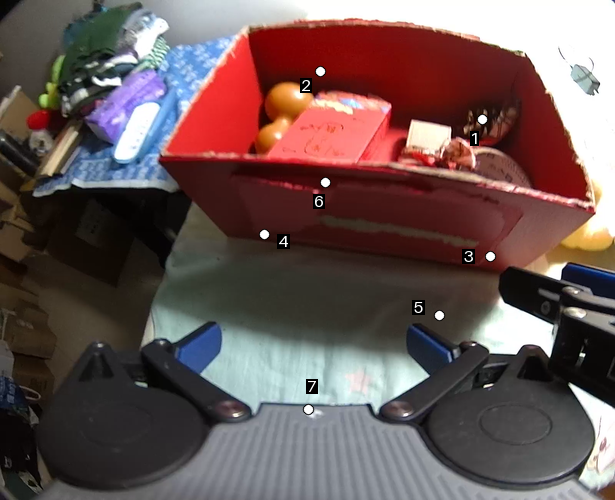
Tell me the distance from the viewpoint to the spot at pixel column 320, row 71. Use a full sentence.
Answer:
Along the camera's viewing axis, the spot at pixel column 320, row 71 is 26 cm out.
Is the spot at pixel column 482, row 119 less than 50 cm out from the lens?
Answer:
yep
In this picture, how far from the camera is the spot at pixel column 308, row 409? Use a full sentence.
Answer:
Seen from the camera, the spot at pixel column 308, row 409 lies at a depth of 6 cm.
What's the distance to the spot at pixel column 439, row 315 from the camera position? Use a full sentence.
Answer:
The camera is separated from the spot at pixel column 439, row 315 by 22 cm.
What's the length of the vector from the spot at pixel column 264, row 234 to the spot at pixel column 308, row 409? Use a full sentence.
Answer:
The distance separating the spot at pixel column 264, row 234 and the spot at pixel column 308, row 409 is roughly 20 cm.
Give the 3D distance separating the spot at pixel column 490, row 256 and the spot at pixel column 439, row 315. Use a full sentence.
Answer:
The vector from the spot at pixel column 490, row 256 to the spot at pixel column 439, row 315 has a length of 7 cm.
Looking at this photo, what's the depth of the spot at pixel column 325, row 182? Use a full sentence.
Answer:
The depth of the spot at pixel column 325, row 182 is 15 cm.
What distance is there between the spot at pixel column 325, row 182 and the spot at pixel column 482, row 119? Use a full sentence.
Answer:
The straight-line distance between the spot at pixel column 325, row 182 and the spot at pixel column 482, row 119 is 22 cm.
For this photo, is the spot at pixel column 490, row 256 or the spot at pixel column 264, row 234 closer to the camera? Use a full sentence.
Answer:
Of the spot at pixel column 490, row 256 and the spot at pixel column 264, row 234, the lower depth value goes to the spot at pixel column 490, row 256.
